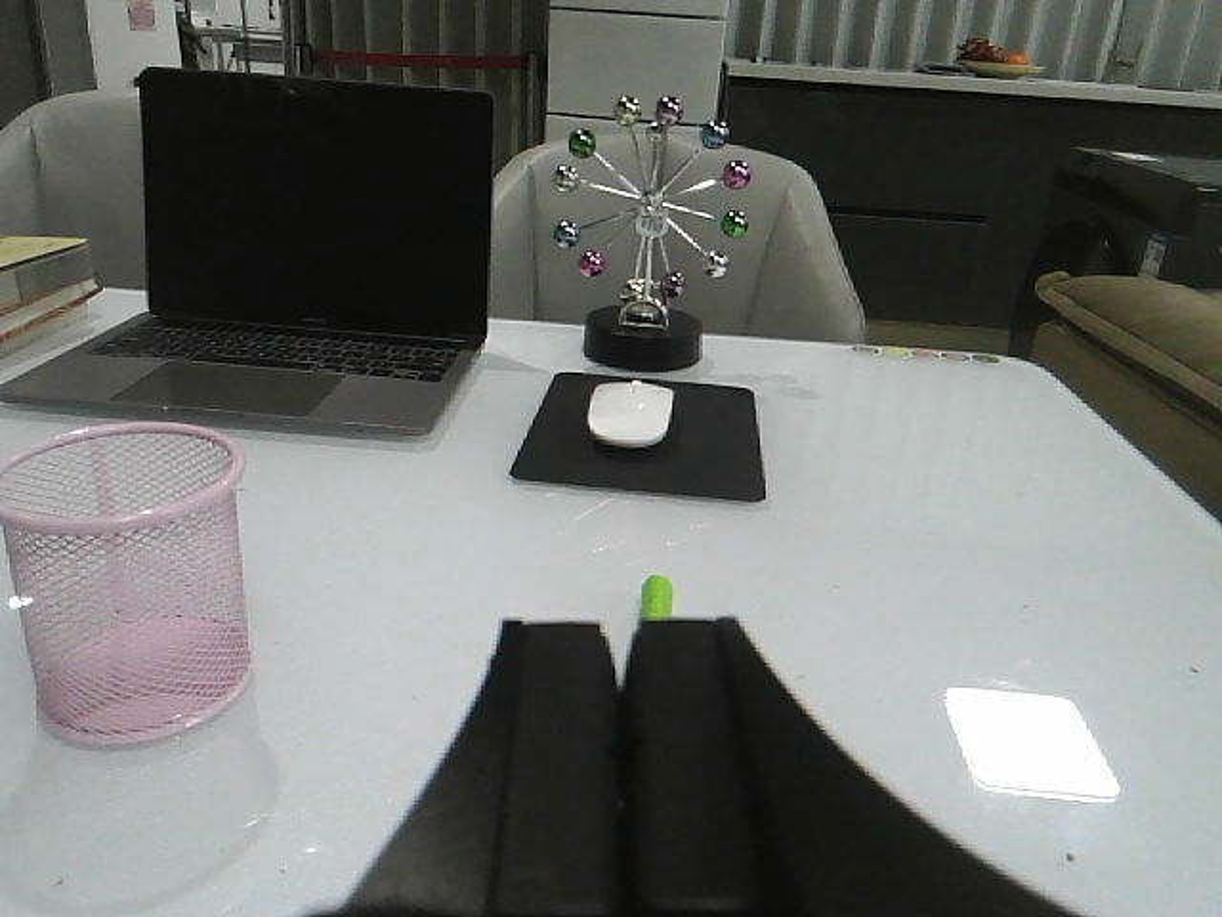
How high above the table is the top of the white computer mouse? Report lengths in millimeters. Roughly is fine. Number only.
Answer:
26
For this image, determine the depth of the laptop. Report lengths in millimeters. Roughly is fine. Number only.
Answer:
812
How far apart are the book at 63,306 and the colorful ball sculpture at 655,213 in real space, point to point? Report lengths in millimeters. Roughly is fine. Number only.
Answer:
504
